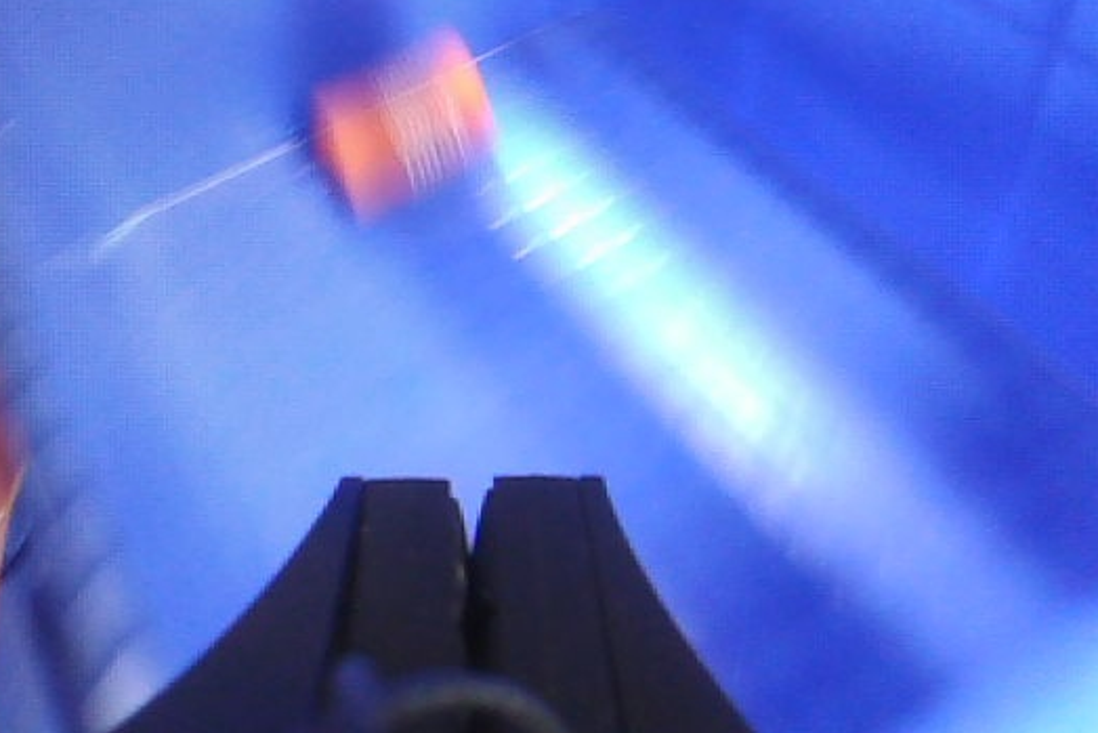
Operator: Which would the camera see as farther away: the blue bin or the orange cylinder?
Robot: orange cylinder
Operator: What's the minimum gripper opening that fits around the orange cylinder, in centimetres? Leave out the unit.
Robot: 9.1
